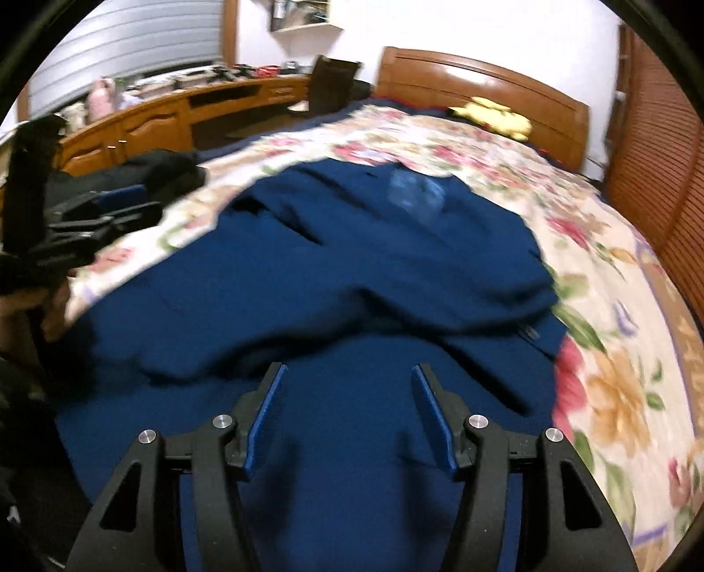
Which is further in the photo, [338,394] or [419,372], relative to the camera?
[338,394]

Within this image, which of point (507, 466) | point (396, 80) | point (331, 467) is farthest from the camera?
point (396, 80)

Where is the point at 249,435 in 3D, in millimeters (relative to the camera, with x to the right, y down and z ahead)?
(-31, 43, 72)

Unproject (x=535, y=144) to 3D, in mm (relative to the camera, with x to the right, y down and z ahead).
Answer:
(1058, -862, 1112)

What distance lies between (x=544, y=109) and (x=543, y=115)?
1.86 inches

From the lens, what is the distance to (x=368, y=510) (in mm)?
115

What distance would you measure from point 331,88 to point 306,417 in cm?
147.6

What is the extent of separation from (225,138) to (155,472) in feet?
5.10

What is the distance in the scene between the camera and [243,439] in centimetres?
7.0

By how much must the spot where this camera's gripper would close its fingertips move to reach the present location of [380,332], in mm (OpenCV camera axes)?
(20, -11, 63)

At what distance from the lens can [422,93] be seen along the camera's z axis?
49.71 inches

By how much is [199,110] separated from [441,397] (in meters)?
1.44

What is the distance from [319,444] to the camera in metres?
0.14

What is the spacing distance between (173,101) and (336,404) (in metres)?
1.33

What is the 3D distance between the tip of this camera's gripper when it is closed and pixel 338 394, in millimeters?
43

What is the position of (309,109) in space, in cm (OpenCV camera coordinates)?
(-19.4, -88.6, 107.8)

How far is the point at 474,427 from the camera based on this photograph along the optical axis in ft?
0.24

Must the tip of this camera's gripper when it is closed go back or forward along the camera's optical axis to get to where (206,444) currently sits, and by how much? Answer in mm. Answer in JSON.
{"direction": "back", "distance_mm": 66}

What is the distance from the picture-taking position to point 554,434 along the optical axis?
0.205 ft

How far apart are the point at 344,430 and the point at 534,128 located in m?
1.74

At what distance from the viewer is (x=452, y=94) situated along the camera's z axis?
1.19 m

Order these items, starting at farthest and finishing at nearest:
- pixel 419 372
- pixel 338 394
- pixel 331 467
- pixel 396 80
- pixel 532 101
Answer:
pixel 396 80
pixel 532 101
pixel 338 394
pixel 331 467
pixel 419 372

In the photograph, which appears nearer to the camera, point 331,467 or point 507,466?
point 507,466

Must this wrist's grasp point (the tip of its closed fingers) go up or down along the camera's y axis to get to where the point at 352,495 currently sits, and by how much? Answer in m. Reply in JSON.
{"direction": "down", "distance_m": 0.074}

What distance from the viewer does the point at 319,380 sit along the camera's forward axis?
16.8cm

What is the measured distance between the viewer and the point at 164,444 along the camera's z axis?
6.3 centimetres

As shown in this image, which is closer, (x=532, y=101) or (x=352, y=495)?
(x=352, y=495)
